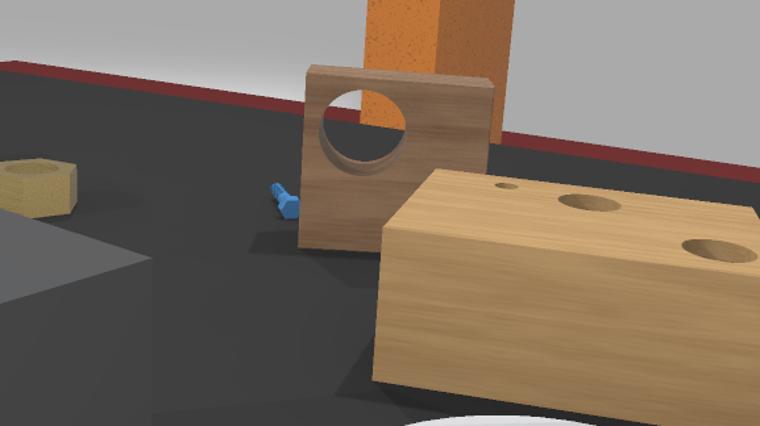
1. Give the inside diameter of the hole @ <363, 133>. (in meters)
0.034
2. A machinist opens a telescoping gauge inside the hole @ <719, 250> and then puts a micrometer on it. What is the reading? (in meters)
0.021
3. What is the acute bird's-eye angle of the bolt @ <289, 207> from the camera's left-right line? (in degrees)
73
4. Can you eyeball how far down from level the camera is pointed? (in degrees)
16
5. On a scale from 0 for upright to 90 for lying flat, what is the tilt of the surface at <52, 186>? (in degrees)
0
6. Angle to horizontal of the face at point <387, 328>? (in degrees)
90
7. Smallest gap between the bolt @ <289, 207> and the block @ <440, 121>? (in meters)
0.015
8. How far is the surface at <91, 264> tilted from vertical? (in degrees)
90
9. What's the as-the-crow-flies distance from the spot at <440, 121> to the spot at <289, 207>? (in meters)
0.088
